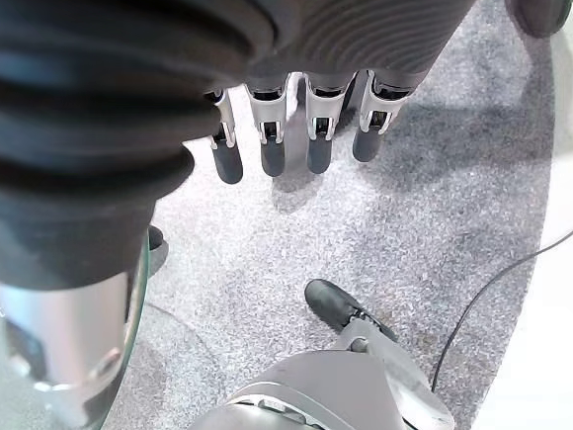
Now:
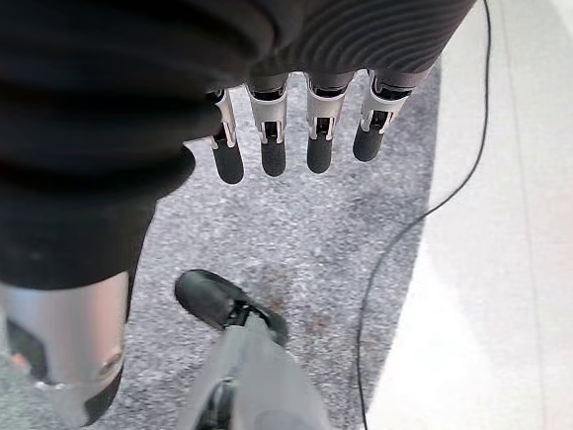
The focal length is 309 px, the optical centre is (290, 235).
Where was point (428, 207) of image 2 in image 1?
[540, 245]
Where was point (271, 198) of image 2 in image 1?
[383, 227]
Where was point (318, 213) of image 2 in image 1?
[426, 243]
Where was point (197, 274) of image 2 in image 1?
[321, 283]
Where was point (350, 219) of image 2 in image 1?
[457, 251]
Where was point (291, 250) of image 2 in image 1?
[400, 273]
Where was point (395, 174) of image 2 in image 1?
[505, 212]
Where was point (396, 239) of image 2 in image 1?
[504, 273]
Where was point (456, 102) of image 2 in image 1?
[572, 146]
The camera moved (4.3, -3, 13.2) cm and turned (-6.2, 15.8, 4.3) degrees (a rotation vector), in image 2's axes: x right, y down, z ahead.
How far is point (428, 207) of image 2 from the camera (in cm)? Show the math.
In image 1: (540, 245)
Lens distortion: small
Corrected for the turn = (540, 245) rotated by (6.2, -15.8, -4.3) degrees = (422, 199)
Disparity in y = 199 - 207 = -8 px, too small to triangulate
Depth ≈ 60.3 cm
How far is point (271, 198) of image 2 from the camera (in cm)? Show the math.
In image 1: (383, 227)
Lens distortion: small
Corrected for the turn = (383, 227) rotated by (6.2, -15.8, -4.3) degrees = (294, 191)
Disparity in x = 294 - 271 = 23 px
Pixels from centre = 294 - 290 = 4 px
Depth = (focal length · move right - pixels from centre · move ahead) / disparity = (309 · 4.3 - 4 · 13.2) / 23 = (1328.7 - 52.8) / 23 = 1275.9 / 23 = 55.5 cm
